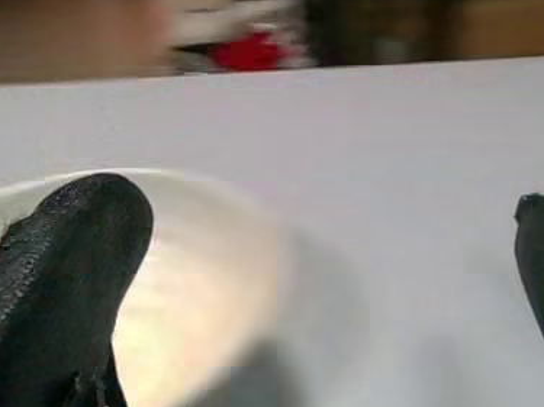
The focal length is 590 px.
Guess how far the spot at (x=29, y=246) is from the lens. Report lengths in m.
Around 0.072 metres.
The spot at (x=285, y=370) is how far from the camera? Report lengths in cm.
Around 27.0 centimetres.
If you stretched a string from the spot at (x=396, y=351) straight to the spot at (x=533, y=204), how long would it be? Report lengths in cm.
Around 19.0 centimetres.
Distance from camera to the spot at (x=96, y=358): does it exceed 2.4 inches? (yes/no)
Yes.
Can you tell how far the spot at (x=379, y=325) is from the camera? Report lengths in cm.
Around 28.9 centimetres.
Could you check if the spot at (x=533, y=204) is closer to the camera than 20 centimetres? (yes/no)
Yes.
